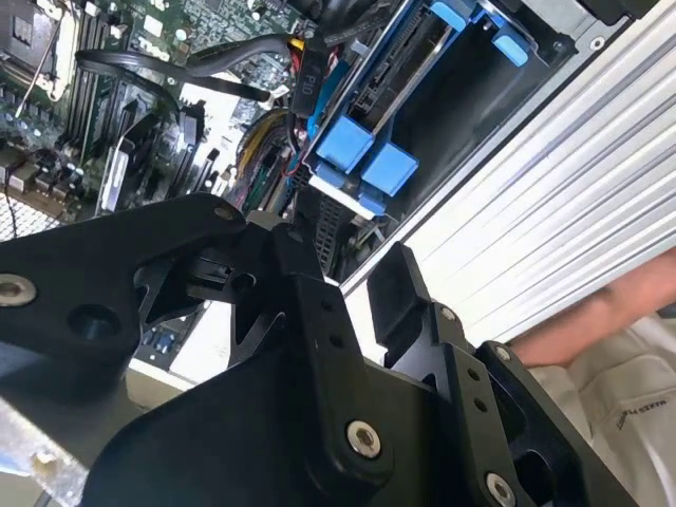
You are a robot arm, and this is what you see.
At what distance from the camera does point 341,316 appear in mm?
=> It's about 86 millimeters away.
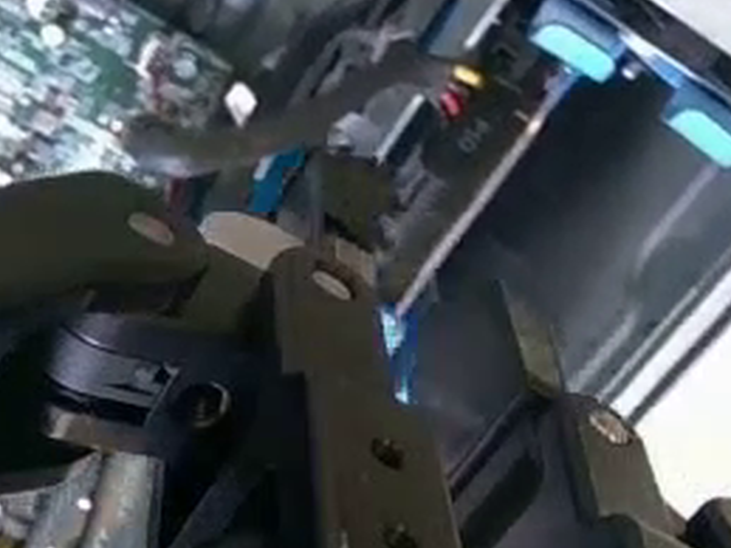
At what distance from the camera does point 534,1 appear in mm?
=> It's about 212 millimeters away.
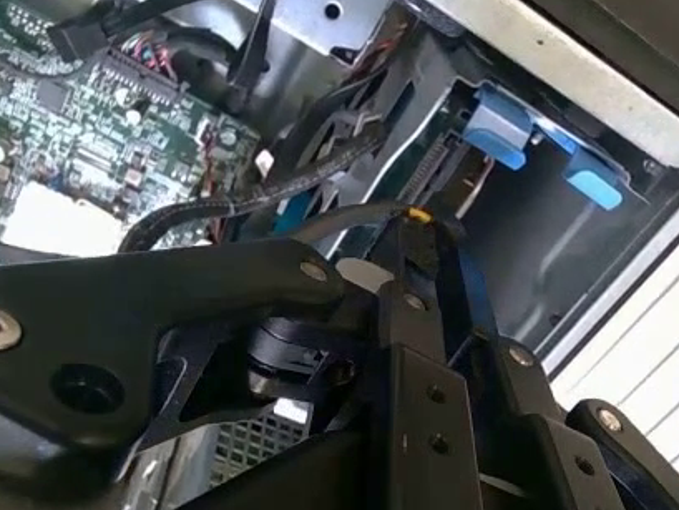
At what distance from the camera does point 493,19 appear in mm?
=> It's about 140 millimeters away.
